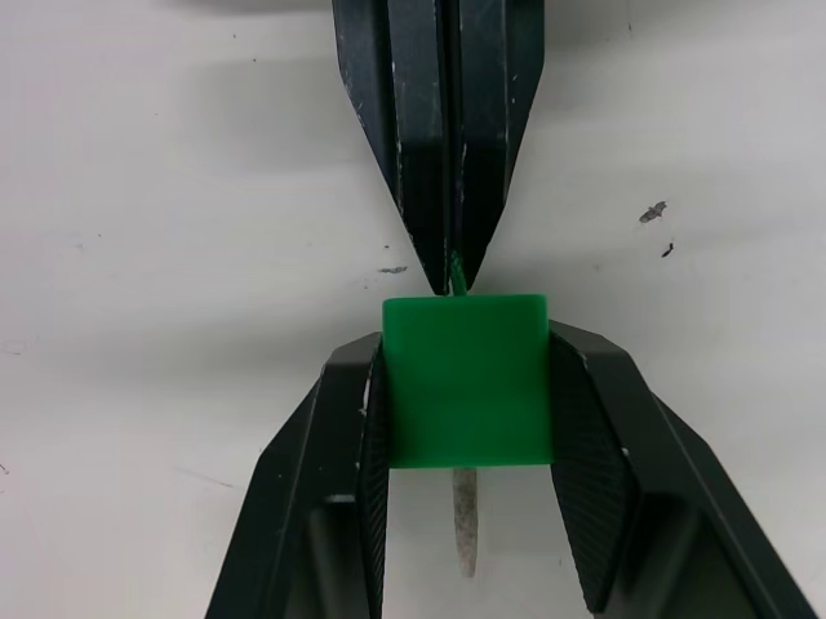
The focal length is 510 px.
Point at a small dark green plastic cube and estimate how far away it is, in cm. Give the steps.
Location: (465, 379)
Edges: (465, 295), (468, 468)
Apparent size = sqrt((468 - 465)**2 + (468 - 295)**2) = 173 px
Real size ~ 2.8 cm
Depth = focal length * real size / apparent size = 510 * 2.8 / 173 = 8.3 cm
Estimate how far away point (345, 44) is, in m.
0.082
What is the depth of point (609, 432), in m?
0.063
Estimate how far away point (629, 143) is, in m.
0.118
